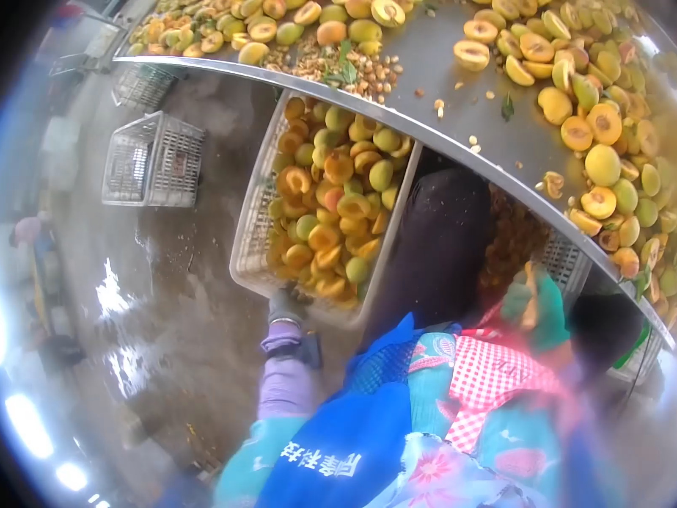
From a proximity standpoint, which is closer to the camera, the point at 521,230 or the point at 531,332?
the point at 531,332

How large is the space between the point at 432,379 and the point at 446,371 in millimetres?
18

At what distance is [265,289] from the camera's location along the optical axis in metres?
0.61

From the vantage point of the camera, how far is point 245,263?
66.2 cm

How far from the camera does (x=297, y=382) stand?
40.9cm

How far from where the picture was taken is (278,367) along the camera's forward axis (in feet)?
1.40

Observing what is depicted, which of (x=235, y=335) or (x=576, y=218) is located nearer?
(x=576, y=218)

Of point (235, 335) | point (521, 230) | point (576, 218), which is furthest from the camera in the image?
point (235, 335)

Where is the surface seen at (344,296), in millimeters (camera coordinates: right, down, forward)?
(13, 99, 602)

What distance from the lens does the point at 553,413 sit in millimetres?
147

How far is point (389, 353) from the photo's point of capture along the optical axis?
0.28 m

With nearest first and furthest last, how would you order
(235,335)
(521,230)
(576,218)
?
1. (576,218)
2. (521,230)
3. (235,335)

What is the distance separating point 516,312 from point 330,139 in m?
0.50

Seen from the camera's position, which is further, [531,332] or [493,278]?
[493,278]

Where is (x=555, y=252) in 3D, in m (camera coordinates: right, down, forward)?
(0.614, -0.003, 0.550)

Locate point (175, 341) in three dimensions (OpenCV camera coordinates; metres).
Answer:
(-0.908, 0.472, 1.164)

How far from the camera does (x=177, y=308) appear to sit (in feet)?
3.69

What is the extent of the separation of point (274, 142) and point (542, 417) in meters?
0.70

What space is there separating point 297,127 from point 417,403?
25.08 inches

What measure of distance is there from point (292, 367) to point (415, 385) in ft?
0.90

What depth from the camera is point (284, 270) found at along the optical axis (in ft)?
2.32

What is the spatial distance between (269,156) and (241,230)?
0.19m

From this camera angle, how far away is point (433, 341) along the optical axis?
27.2 cm
